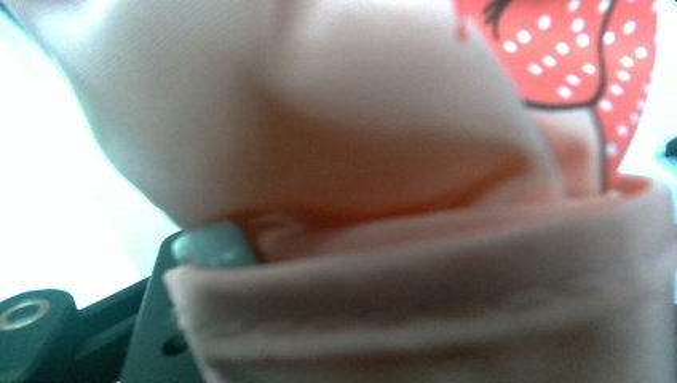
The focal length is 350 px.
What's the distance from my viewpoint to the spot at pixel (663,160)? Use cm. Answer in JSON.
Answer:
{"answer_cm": 28.8}
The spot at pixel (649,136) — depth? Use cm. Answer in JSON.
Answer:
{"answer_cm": 29.6}
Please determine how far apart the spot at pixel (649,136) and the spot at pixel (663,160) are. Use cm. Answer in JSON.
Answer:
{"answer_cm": 2.3}
